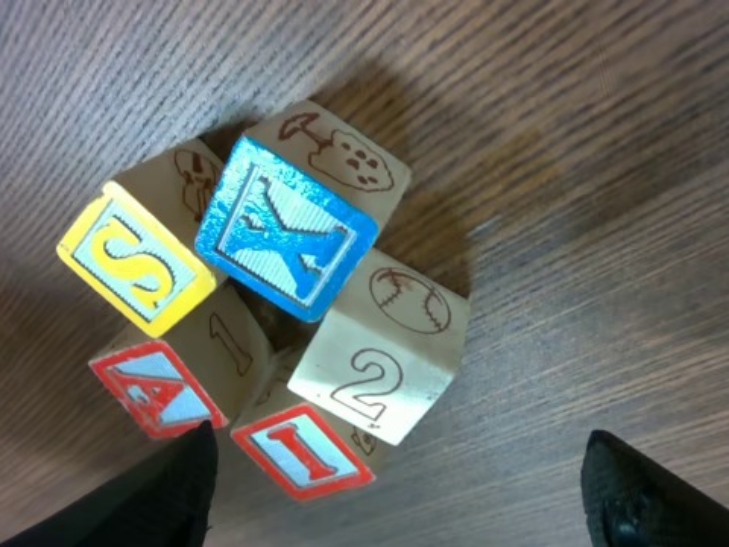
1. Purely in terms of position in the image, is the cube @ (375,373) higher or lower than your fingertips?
higher
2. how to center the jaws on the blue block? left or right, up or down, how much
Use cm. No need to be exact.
left: 2 / up: 4
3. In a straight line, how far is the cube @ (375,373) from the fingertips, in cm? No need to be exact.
2
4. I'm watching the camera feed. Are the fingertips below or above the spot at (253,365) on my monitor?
below
